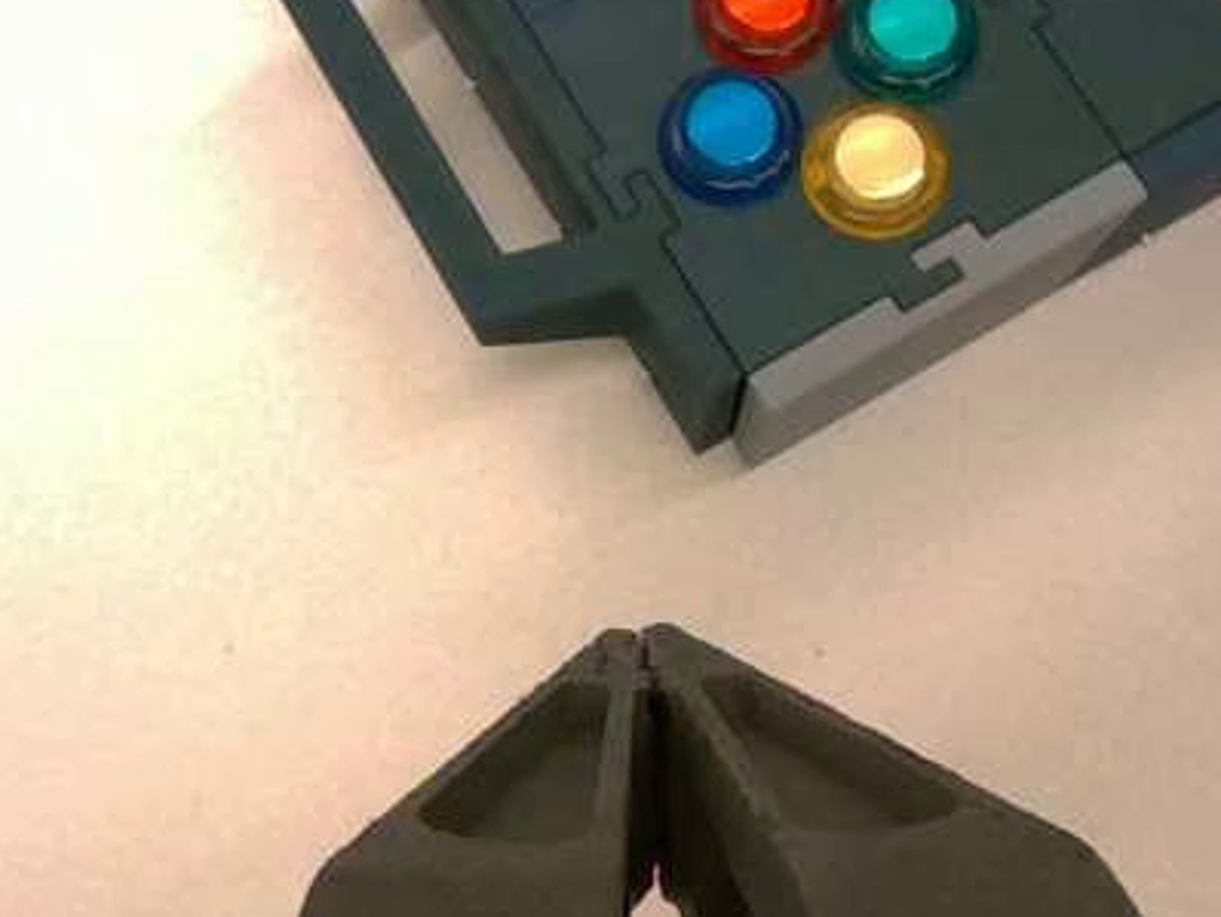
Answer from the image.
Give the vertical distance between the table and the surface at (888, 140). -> 3.7 in
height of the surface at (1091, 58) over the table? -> 3.3 in
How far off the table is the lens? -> 14.7 in
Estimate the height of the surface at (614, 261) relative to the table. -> 3.4 in
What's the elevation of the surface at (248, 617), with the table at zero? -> 0.0 in
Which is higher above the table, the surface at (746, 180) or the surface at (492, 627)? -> the surface at (746, 180)
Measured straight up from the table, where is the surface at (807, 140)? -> 3.3 in
